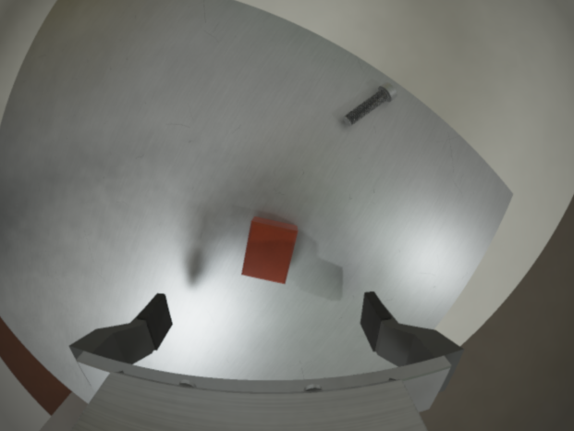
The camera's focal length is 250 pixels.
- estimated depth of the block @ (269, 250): 110mm
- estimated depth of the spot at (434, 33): 103mm
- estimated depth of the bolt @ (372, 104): 105mm
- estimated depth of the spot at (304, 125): 114mm
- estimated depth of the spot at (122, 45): 104mm
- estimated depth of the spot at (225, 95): 111mm
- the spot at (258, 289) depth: 129mm
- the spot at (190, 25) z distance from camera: 104mm
